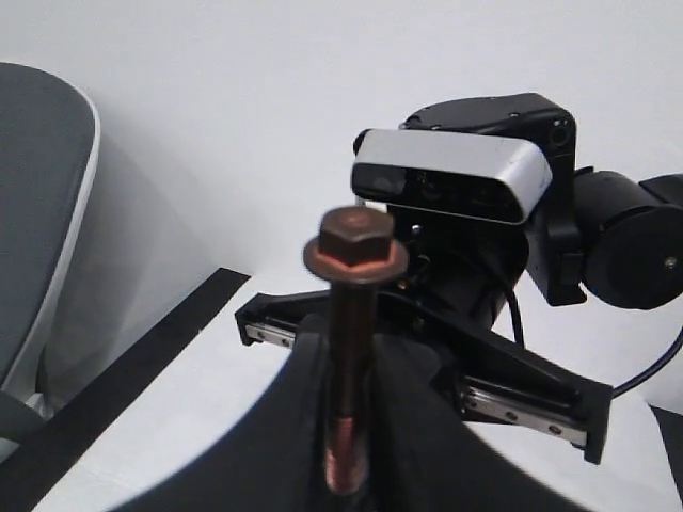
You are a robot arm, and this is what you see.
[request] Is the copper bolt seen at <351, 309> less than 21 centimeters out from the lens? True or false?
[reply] true
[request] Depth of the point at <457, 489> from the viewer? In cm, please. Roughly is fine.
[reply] roughly 6 centimeters
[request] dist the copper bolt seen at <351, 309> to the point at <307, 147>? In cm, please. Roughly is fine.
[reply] roughly 59 centimeters
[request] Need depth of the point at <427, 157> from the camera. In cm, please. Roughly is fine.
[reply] roughly 19 centimeters
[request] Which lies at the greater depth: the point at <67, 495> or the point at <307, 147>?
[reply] the point at <307, 147>
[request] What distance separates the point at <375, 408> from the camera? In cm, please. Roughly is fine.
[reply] roughly 10 centimeters
